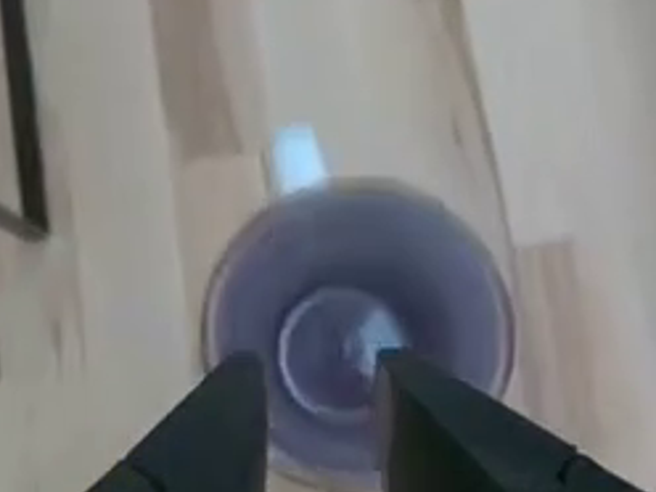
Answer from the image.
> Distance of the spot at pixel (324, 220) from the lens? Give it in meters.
0.258 meters
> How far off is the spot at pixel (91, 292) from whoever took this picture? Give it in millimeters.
344 millimeters
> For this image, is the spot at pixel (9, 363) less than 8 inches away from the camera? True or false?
False
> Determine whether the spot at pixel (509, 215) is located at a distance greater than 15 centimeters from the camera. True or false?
True
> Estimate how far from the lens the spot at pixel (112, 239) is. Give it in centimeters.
34.8 centimeters
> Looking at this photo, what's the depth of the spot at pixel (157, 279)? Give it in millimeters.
346 millimeters
